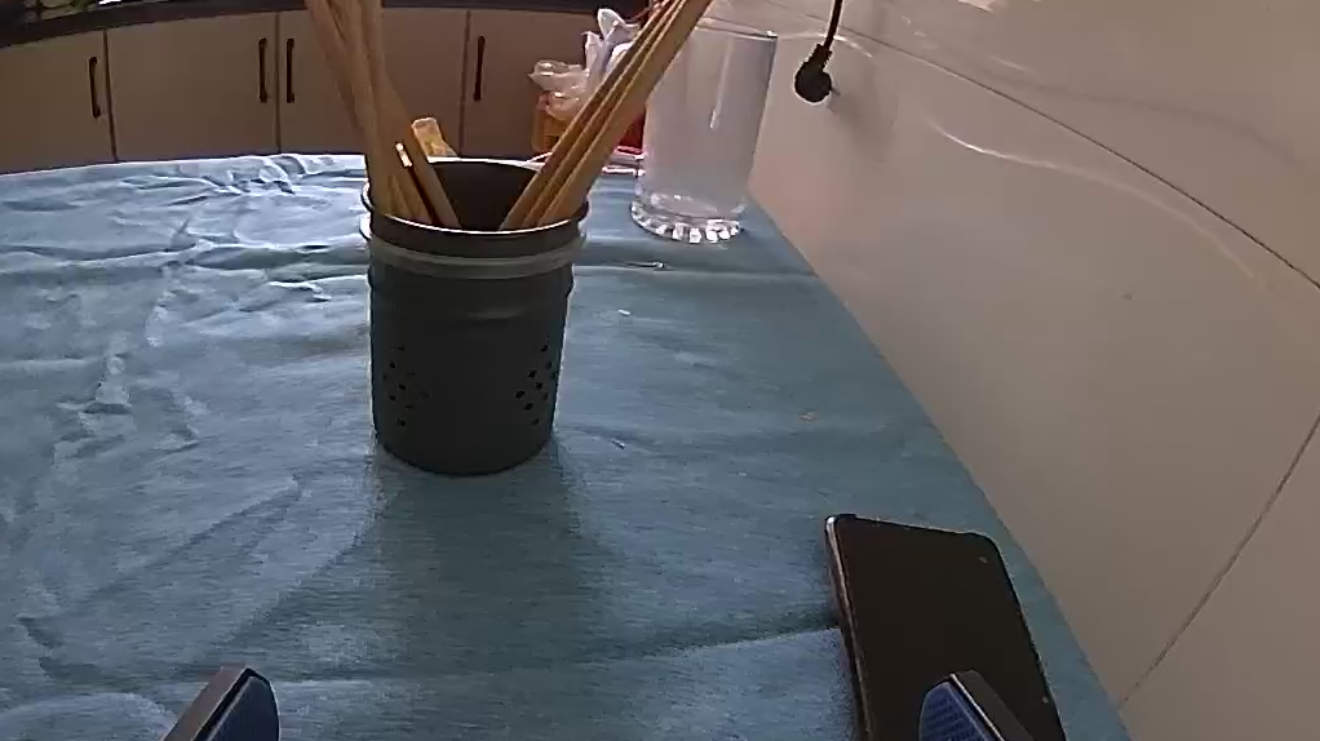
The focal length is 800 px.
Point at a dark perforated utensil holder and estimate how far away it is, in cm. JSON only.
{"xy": [465, 310], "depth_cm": 25.6}
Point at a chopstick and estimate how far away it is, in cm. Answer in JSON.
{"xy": [608, 112], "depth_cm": 26.5}
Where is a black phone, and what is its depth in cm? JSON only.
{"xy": [931, 607], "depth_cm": 25.5}
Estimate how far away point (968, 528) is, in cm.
30.9
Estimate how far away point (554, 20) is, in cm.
133.0
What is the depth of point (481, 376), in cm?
27.4
